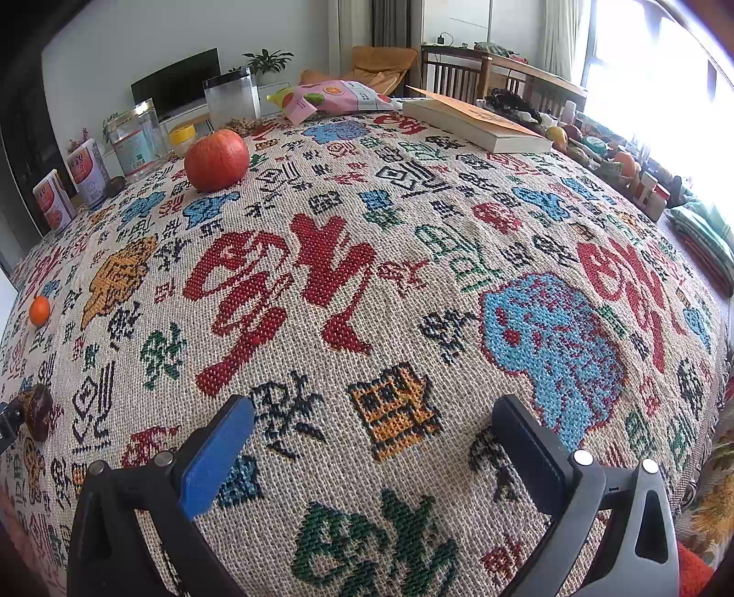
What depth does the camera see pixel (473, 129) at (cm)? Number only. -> 28.2
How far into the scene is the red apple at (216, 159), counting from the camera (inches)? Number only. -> 7.9
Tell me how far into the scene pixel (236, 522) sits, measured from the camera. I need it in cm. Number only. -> 8.0
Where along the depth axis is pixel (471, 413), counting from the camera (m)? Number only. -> 0.108
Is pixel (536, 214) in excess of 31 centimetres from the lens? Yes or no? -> no
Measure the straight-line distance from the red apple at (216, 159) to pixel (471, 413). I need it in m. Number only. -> 0.276
